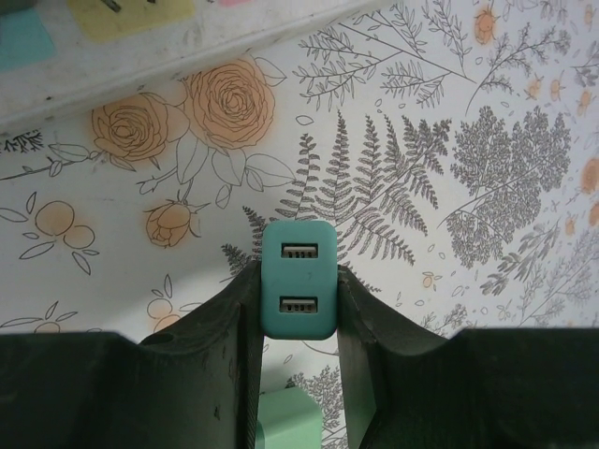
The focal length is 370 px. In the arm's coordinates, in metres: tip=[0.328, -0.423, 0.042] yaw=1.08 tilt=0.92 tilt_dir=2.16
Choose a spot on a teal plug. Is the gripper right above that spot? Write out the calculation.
Teal plug: at (298, 304)
Going straight down, the gripper lands at: (299, 271)
Error right in the picture: about -0.011 m
Error up in the picture: about -0.007 m
Picture right, in the arm's axes = (cos(yaw), sin(yaw)) = (cos(1.08), sin(1.08)) = (0.471, 0.882)
Picture up, in the arm's axes = (-sin(yaw), cos(yaw)) = (-0.882, 0.471)
Move = error right * picture right + error up * picture up = -0.011 * (0.471, 0.882) + (-0.007) * (-0.882, 0.471) = (0.001, -0.013) m
Goal = tip + move = (0.328, -0.423) + (0.001, -0.013) = (0.329, -0.436) m
Length of the move = sqrt(0.001^2 + (-0.013)^2) = 0.013 m
Lined up (within 0.02 m)? 0.013 < 0.02, so yes
